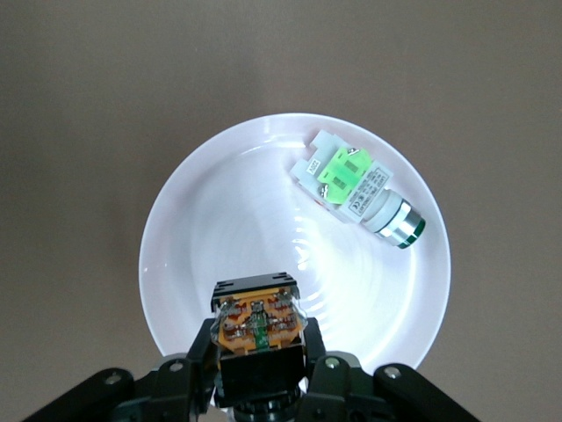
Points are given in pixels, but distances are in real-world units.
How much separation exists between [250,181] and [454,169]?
137mm

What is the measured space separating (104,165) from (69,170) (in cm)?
2.1

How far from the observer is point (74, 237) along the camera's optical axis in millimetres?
209

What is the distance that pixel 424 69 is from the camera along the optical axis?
0.23m

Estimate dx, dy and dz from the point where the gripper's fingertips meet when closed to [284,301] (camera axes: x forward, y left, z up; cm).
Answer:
(-2.4, -1.2, 2.3)

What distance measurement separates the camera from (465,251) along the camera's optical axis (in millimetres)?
228

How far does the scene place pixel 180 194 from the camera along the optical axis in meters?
0.20

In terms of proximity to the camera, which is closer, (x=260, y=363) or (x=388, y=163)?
(x=260, y=363)

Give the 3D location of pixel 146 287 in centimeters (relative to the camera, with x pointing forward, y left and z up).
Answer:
(19.8, 8.0, -4.4)

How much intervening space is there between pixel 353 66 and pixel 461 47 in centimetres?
7.7

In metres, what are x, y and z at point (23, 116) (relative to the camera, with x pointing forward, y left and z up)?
(0.208, 0.161, 0.059)

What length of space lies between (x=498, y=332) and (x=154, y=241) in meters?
0.23

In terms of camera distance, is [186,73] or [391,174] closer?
[391,174]

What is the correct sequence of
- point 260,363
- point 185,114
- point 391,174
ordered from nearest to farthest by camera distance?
point 260,363 → point 391,174 → point 185,114

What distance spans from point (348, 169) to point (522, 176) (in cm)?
13.4

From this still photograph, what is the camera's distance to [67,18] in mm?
211

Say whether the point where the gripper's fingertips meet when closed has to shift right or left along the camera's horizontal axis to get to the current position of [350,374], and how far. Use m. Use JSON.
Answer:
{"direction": "right", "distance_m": 0.034}

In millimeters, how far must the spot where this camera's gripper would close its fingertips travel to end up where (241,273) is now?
55

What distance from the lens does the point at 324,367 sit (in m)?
0.11

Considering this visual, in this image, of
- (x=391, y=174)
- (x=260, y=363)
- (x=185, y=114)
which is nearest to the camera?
(x=260, y=363)

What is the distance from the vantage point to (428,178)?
228mm

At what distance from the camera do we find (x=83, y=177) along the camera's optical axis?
0.21 m

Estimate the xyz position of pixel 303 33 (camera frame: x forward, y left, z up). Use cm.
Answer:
(22.2, -1.3, 11.8)

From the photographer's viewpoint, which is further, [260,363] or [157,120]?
[157,120]

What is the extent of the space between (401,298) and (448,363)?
0.06 metres

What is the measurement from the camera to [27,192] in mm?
207

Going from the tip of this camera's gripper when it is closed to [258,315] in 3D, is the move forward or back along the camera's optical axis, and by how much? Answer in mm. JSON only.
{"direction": "back", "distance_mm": 28}
